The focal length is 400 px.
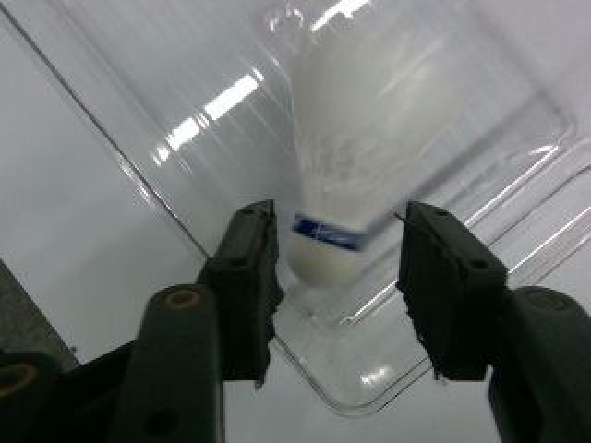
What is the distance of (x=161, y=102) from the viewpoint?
0.183m

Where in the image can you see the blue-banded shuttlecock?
(355, 155)

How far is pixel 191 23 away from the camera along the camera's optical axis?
0.183 metres

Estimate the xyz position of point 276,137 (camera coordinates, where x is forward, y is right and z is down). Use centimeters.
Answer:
(18.2, -0.9, -3.8)

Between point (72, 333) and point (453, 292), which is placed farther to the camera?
point (72, 333)

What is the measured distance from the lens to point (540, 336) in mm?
60

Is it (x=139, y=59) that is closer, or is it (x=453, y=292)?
(x=453, y=292)

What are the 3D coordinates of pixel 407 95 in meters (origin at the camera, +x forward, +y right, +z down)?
(0.178, 0.050, -0.057)

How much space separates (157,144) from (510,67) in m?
0.165

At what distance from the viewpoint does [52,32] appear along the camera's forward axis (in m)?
0.184

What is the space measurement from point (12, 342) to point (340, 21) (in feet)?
3.113

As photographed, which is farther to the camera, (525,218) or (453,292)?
(525,218)

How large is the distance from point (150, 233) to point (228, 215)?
36 mm

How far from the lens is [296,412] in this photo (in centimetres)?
17.9

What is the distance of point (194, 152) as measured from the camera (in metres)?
0.182

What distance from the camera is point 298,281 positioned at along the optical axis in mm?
180

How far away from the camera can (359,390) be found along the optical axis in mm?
179
